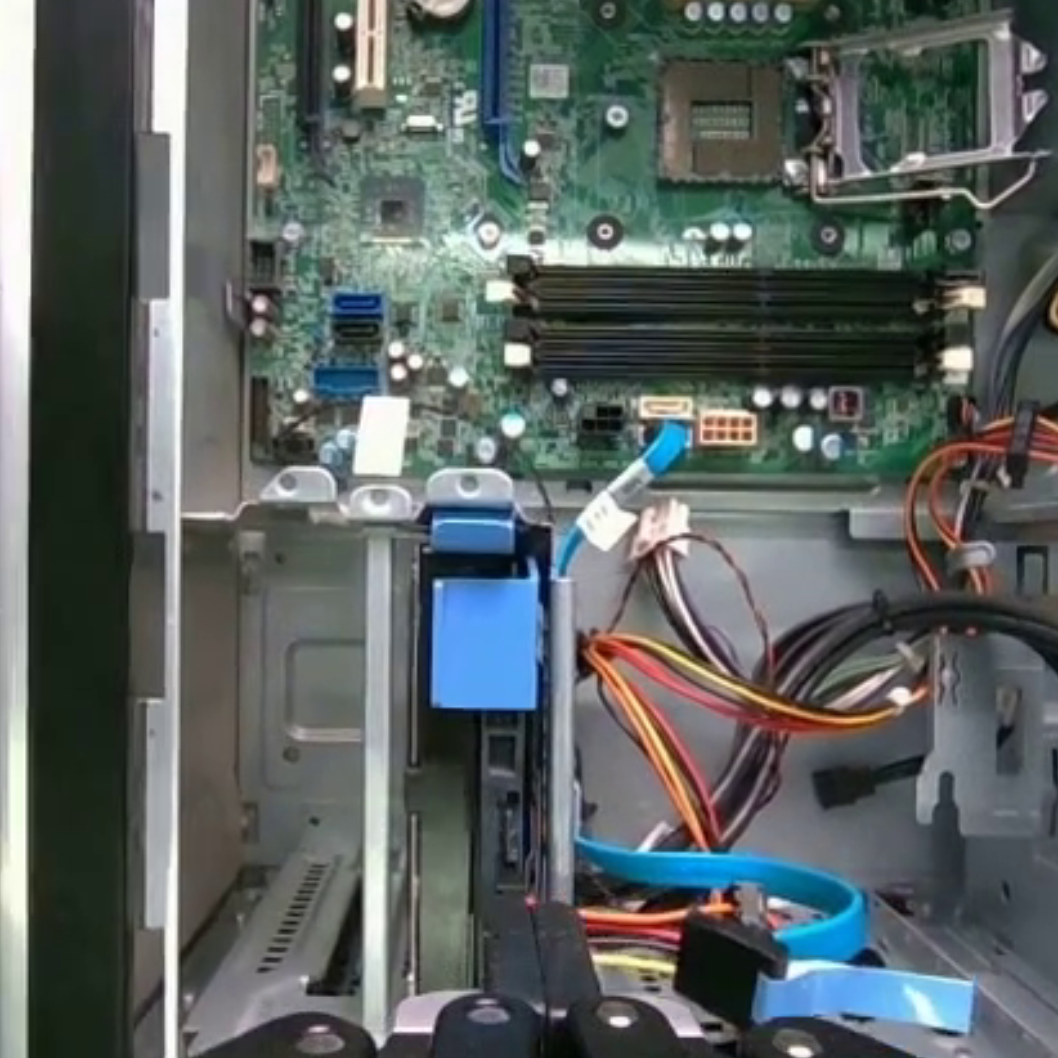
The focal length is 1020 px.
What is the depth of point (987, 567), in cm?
32.4
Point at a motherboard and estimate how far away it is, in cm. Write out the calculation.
Position in the image: (598, 184)
Edges: (251, 197), (982, 203)
Size in pixels = sqrt((982 - 251)^2 + (203 - 197)^2) = 731 px
Actual size ≈ 25.1 cm
Depth = focal length * actual size / size in pixels = 1020 * 25.1 / 731 = 35.0 cm
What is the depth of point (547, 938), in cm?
14.5
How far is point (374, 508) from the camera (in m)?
0.206
